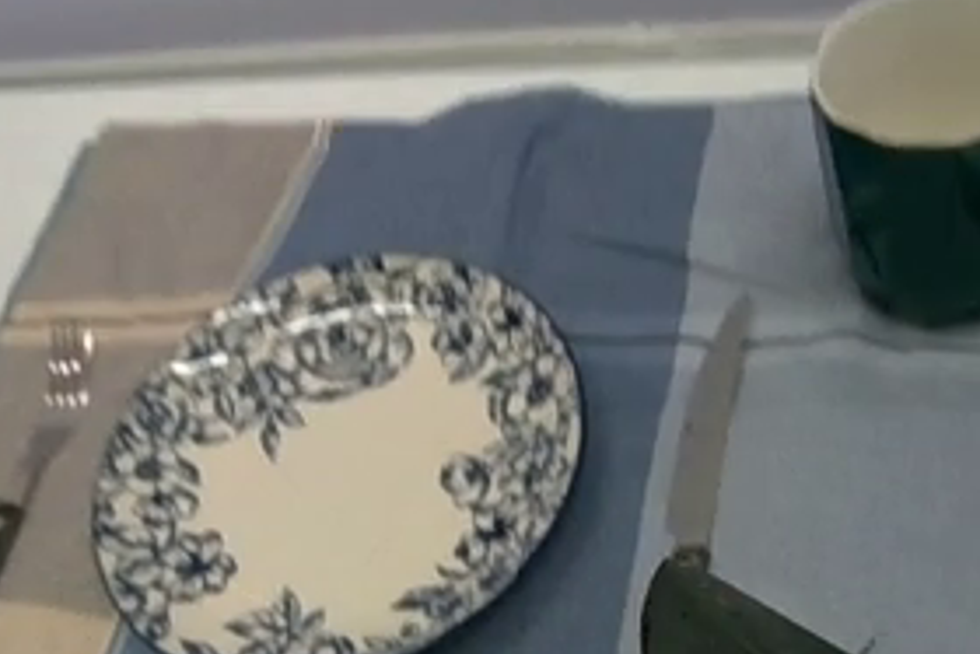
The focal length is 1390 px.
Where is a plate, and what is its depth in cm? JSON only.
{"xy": [337, 473], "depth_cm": 58.4}
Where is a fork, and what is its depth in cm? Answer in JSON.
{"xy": [71, 344], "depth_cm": 69.6}
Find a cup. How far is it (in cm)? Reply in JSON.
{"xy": [943, 78], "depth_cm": 46.6}
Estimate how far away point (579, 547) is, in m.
0.52
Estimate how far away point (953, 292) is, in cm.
50.1
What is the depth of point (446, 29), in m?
0.75
